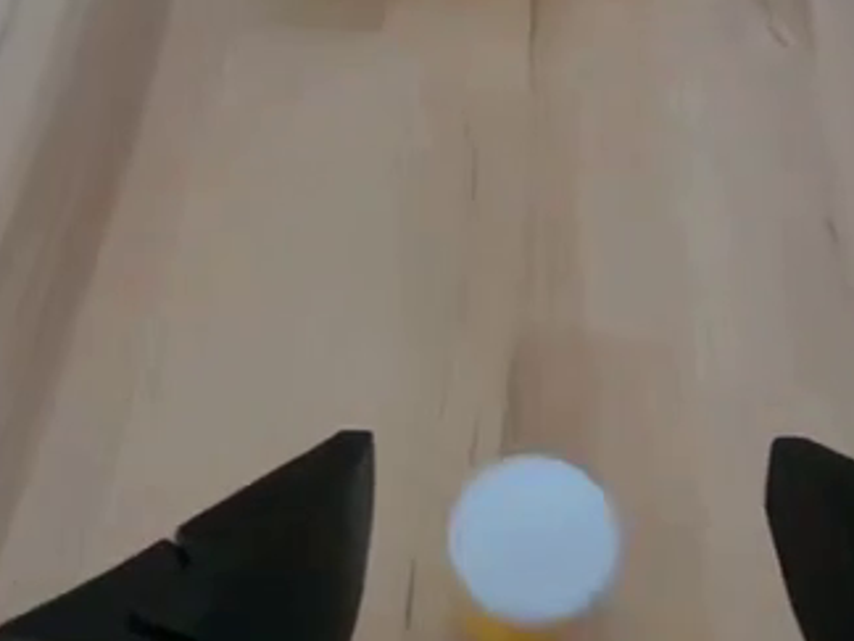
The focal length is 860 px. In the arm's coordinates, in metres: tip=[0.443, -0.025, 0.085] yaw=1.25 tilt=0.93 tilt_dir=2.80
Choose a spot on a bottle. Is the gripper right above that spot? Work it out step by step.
Bottle: at (536, 552)
Where the gripper would land: (571, 551)
Error right in the picture ≈ -0.005 m
Error up in the picture ≈ -0.001 m
Picture right, in the arm's axes = (cos(yaw), sin(yaw)) = (cos(1.25), sin(1.25)) = (0.315, 0.949)
Picture up, in the arm's axes = (-sin(yaw), cos(yaw)) = (-0.949, 0.315)
Move = error right × picture right + error up × picture up = -0.005 × (0.315, 0.949) + (-0.001) × (-0.949, 0.315) = (-0.001, -0.005) m
Target = tip + move = (0.443, -0.025) + (-0.001, -0.005) = (0.442, -0.030) m
Length of the move = √((-0.001)² + (-0.005)²) = 0.005 m
Lined up (within 0.02 m)? 0.005 < 0.02, so yes
